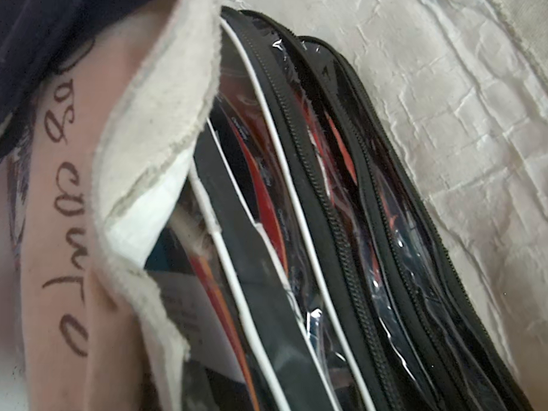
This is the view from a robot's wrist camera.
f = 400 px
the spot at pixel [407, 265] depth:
23.0 centimeters
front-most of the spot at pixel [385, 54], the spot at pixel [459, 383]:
the spot at pixel [459, 383]
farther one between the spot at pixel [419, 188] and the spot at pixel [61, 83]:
the spot at pixel [419, 188]
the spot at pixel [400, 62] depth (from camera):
25.8 centimeters
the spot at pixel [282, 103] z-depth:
17.2 centimeters
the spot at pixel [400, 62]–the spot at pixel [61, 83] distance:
21.7 centimeters
